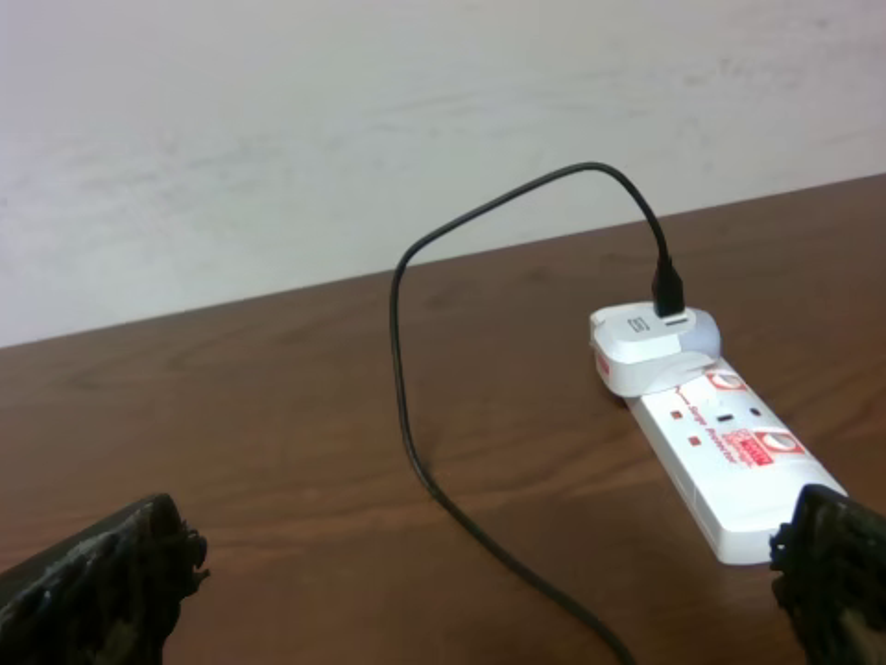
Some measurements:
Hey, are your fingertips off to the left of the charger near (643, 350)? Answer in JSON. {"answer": true}
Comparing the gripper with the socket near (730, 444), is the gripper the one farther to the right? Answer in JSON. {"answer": false}
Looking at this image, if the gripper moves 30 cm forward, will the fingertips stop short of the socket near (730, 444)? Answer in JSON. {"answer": false}
